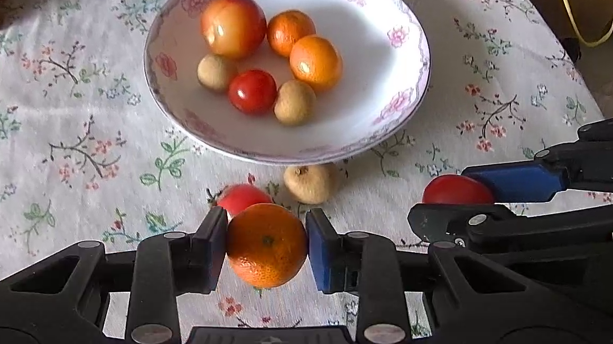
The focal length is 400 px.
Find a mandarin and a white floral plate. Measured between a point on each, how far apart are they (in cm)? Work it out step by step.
Mandarin: pixel (267, 240), depth: about 13.9 cm
White floral plate: pixel (378, 38), depth: about 27.3 cm
Difference across the image: about 13.2 cm
Depth difference = 27.3 - 13.9 = 13.4 cm
Total distance = sqrt(difference across the image^2 + depth difference^2) = sqrt(13.2^2 + 13.4^2) = 18.8 cm
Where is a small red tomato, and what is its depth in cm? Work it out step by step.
Position in the image: (252, 91)
Opposite edges: (228, 92), (276, 92)
Apparent size = 276 - 228 = 48 px
Real size: about 2.8 cm
Depth = focal length * real size / apparent size = 400 * 2.8 / 48 = 23.3 cm
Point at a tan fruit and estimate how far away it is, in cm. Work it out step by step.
Position in the image: (296, 97)
Opposite edges: (289, 125), (301, 82)
Apparent size = sqrt((301 - 289)^2 + (125 - 82)^2) = 45 px
Real size: about 2.6 cm
Depth = focal length * real size / apparent size = 400 * 2.6 / 45 = 23.1 cm
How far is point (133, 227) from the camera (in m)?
0.212
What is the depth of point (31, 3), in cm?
32.3
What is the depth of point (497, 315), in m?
0.059
